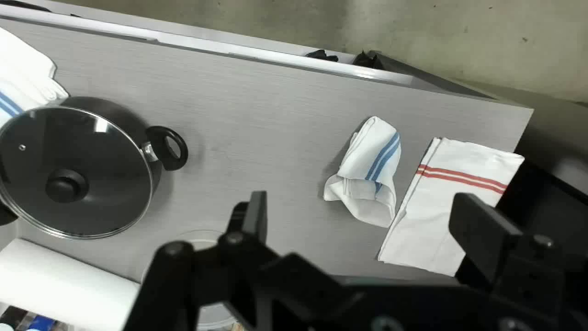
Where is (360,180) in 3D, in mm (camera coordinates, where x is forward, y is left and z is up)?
(659, -127, -28)

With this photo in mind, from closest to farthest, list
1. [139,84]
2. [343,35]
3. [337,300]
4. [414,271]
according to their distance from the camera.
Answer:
[337,300]
[139,84]
[414,271]
[343,35]

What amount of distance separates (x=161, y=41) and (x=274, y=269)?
2.061 ft

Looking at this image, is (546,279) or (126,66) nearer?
(546,279)

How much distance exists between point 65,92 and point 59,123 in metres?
0.10

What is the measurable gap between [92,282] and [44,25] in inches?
19.66

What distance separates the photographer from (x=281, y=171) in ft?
2.29

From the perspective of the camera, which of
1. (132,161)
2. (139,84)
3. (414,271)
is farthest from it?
(414,271)

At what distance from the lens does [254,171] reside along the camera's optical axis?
0.69 metres

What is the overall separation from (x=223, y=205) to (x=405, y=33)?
1.25 metres

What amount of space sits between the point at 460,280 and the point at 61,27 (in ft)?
3.26

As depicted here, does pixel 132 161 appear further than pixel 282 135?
No

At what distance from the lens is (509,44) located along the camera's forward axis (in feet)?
5.15

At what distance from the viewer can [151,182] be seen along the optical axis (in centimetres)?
56.2

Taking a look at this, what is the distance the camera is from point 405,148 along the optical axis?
2.239 ft

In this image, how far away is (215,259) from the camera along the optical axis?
0.11 metres

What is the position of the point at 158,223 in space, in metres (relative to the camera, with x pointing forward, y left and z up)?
(0.719, 0.291, -0.122)

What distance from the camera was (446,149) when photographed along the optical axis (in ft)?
2.22

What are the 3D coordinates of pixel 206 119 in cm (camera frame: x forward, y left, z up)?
(64.4, 17.0, 8.9)

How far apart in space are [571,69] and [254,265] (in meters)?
2.10

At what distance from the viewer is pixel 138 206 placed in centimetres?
57.8

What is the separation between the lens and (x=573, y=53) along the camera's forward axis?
5.245ft

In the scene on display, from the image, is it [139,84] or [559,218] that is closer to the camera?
[139,84]
